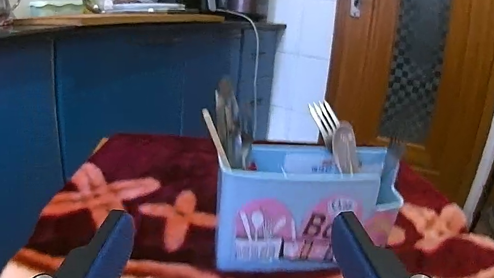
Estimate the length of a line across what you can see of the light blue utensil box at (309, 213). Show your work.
Real size ≈ 12.7 cm
Opposite edges: (309, 145), (309, 270)
Size in pixels = 270 - 145 = 125 px
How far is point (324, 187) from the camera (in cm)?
27.5
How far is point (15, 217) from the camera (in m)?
0.614
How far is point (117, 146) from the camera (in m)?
0.527
